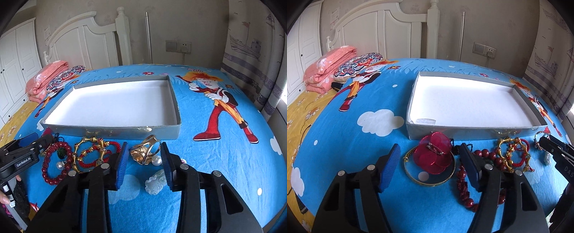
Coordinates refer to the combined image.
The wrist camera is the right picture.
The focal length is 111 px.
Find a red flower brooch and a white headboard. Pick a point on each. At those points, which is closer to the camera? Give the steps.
Red flower brooch: at (433, 155), depth ≈ 11.5 cm
White headboard: at (380, 30), depth ≈ 64.6 cm
Depths: 11.5 < 64.6
Answer: red flower brooch
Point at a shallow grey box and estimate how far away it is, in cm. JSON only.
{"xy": [488, 131], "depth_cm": 13.9}
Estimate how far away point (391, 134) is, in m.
0.158
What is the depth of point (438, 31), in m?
0.617
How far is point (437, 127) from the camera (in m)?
0.130
